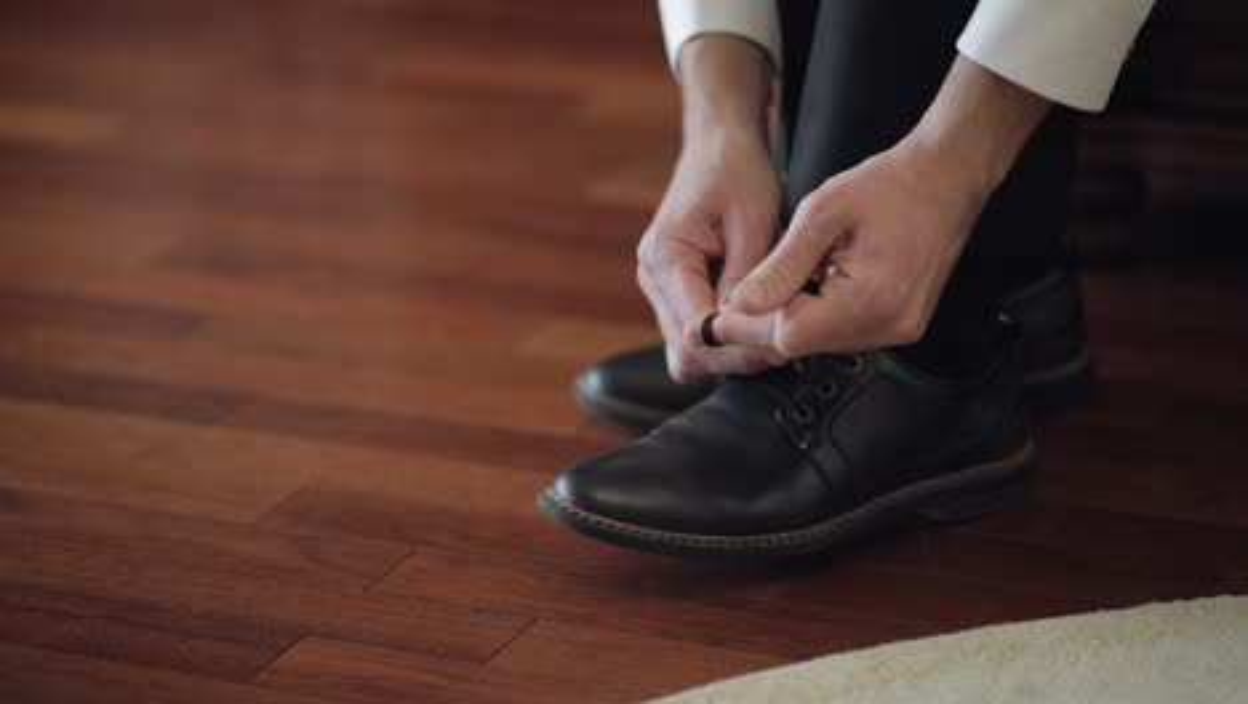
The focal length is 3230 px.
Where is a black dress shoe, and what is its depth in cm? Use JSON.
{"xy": [1033, 310], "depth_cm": 183.0}
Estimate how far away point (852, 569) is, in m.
1.671
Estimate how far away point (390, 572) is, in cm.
165.1
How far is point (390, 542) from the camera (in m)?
1.684
